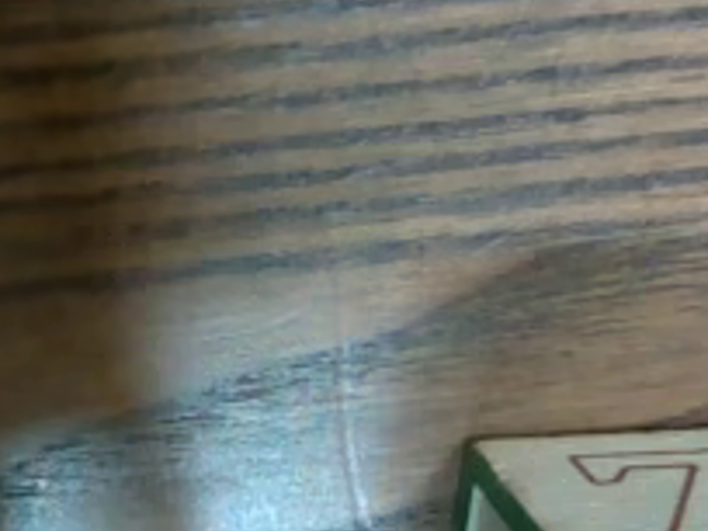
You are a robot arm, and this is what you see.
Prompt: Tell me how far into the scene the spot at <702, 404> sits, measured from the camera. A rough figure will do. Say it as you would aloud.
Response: one hundred twelve millimetres

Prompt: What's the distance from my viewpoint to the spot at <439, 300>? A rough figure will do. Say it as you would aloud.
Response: one hundred one millimetres

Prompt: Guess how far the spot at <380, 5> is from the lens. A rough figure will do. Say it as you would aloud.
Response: ninety-two millimetres

